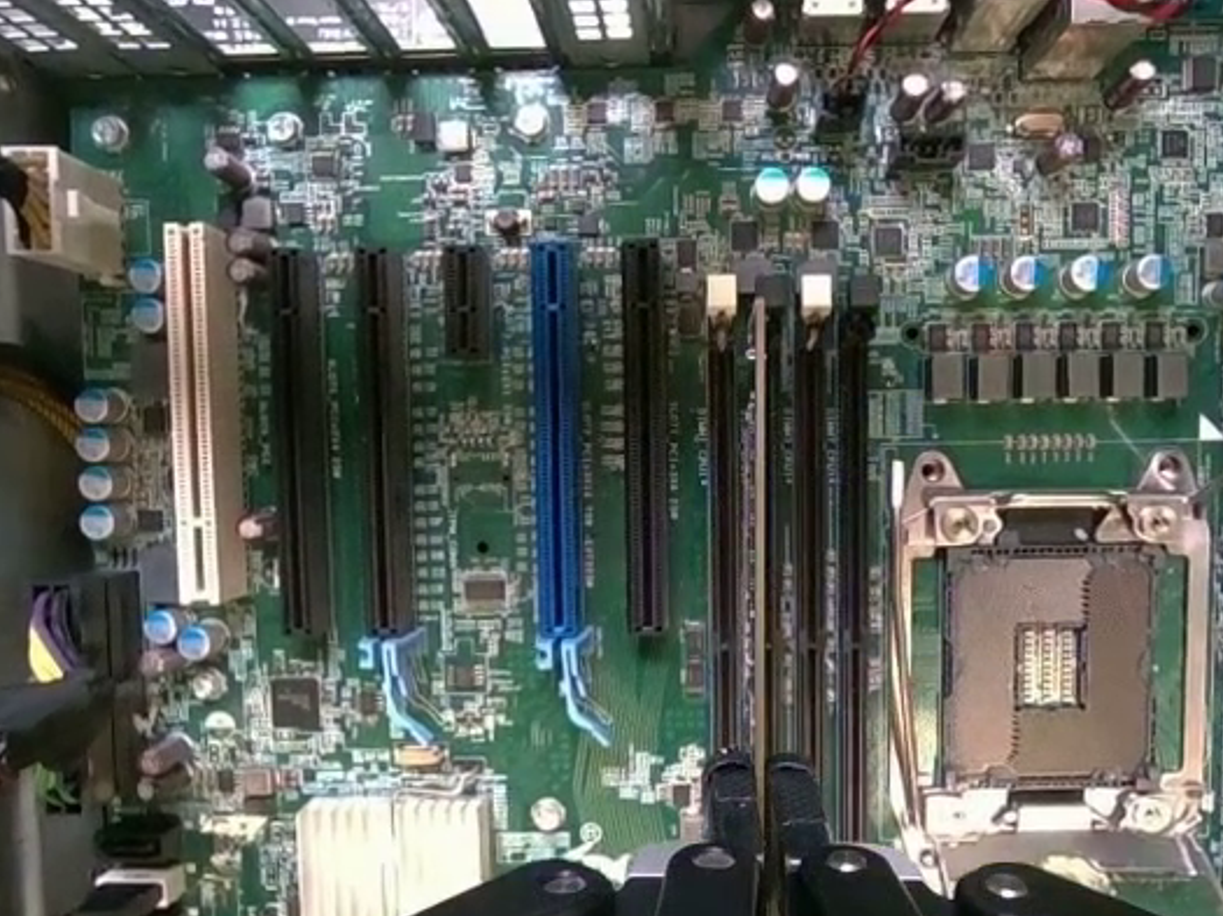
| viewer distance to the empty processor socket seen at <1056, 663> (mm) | 218 |
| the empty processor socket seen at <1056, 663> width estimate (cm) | 4.9 |
